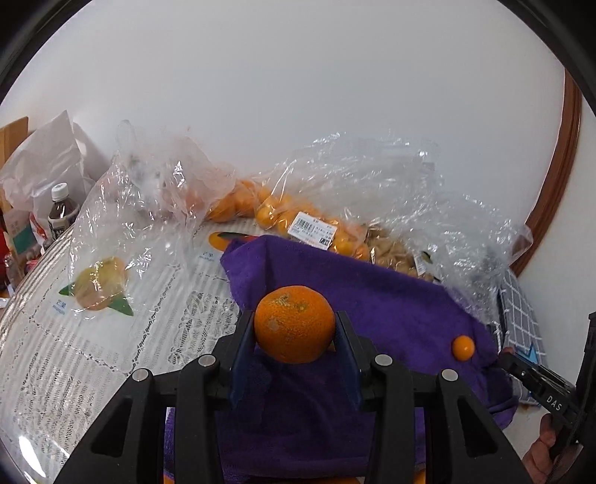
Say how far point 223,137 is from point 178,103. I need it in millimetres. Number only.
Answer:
109
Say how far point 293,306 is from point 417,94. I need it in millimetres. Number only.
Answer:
407
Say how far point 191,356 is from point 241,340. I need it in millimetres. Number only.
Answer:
91
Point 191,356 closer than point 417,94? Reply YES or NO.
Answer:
YES.
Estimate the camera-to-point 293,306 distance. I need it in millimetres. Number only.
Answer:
104
